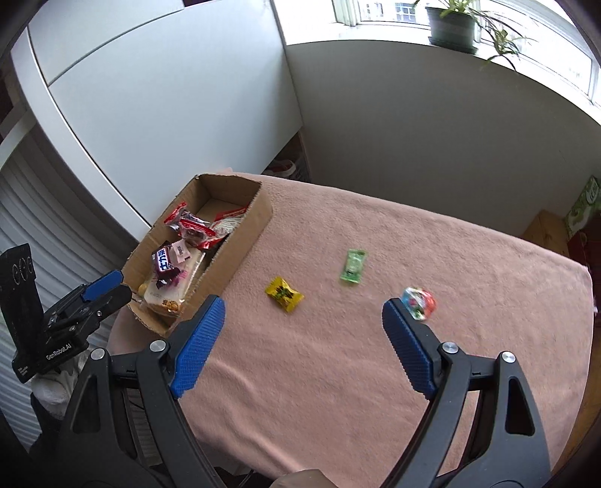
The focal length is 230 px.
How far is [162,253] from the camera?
295 mm

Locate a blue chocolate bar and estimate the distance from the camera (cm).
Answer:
[165, 258], 28.5 cm

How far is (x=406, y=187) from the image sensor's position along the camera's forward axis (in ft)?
2.583

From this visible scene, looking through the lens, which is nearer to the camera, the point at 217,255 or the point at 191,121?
the point at 217,255

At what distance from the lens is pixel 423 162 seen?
2.201ft

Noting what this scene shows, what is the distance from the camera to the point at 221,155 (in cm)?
51.0

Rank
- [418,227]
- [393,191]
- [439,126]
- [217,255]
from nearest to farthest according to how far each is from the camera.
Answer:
1. [217,255]
2. [418,227]
3. [439,126]
4. [393,191]

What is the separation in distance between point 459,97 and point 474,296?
0.544 meters

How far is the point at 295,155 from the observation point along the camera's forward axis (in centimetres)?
88.0

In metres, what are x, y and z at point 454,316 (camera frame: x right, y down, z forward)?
(0.184, 0.096, 0.222)

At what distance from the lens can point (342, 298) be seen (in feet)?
0.890

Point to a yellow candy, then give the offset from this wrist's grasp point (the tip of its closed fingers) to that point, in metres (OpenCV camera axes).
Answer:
[284, 294], offset (-0.022, 0.035, 0.151)

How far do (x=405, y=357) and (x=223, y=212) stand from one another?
1.237ft

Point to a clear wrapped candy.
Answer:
(419, 301)

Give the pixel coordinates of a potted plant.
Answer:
(450,22)

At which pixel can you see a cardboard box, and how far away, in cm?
(247, 225), 31.1 cm

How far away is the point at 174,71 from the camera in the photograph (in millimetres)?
312

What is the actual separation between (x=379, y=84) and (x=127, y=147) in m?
0.644

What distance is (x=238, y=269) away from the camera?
1.071 ft

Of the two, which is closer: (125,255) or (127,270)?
(127,270)

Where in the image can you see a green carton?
[584,207]

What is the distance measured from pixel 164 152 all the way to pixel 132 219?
0.468 ft

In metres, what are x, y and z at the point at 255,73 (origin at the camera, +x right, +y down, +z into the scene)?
(-0.122, -0.440, 0.502)
